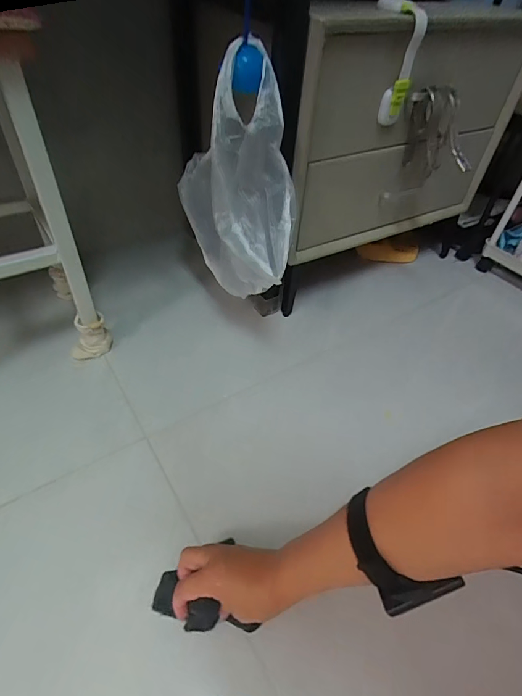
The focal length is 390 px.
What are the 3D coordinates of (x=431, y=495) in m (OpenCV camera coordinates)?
(0.118, 0.102, 0.269)

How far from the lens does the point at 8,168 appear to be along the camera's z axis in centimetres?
63.1

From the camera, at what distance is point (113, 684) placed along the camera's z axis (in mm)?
391

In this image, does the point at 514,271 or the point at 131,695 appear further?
the point at 514,271

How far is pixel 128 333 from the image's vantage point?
0.746 meters

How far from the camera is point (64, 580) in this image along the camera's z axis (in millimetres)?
455

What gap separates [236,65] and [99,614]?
2.174ft

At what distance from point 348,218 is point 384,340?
0.270 metres

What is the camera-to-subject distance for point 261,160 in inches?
20.75

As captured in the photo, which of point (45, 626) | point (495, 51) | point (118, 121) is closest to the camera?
point (45, 626)

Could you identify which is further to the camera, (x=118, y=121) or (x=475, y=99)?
(x=118, y=121)

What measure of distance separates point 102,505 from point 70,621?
0.124m

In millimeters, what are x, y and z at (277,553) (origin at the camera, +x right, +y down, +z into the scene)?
(17, 202, 382)

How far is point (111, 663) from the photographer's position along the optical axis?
40.2cm

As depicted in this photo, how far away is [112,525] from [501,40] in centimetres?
90.5

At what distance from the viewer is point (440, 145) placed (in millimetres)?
652

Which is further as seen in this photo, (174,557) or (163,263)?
(163,263)

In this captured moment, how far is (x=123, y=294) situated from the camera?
0.840m

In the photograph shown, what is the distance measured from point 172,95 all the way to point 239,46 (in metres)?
0.354

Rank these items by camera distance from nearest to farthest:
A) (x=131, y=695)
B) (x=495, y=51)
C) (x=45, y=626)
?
(x=131, y=695) < (x=45, y=626) < (x=495, y=51)

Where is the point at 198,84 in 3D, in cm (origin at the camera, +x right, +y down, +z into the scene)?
(-11.8, -49.7, 73.5)

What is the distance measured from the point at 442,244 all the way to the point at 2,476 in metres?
1.060

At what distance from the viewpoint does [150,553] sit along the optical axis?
471mm
